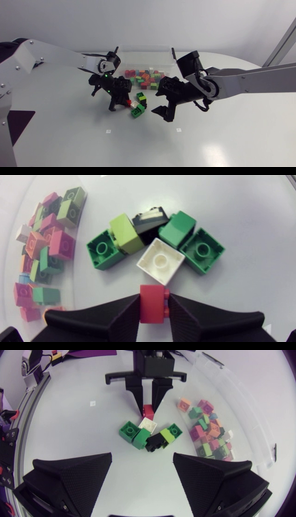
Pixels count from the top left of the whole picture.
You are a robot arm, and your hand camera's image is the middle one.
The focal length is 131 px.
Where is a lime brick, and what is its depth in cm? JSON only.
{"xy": [126, 232], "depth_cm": 11.6}
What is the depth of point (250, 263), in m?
0.12
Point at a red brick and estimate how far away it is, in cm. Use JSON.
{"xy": [152, 304], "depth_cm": 10.3}
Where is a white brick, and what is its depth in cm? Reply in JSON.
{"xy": [160, 260], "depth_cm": 11.6}
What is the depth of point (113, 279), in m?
0.14
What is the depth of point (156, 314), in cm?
10.2
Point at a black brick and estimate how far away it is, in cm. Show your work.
Position in the image: (150, 221)
Opposite edges: (137, 233), (166, 215)
Size in pixels = √((166 - 137)² + (233 - 215)²) = 34 px
True size ≈ 3.1 cm
Depth = focal length · true size / size in pixels = 131 · 3.1 / 34 = 11.9 cm
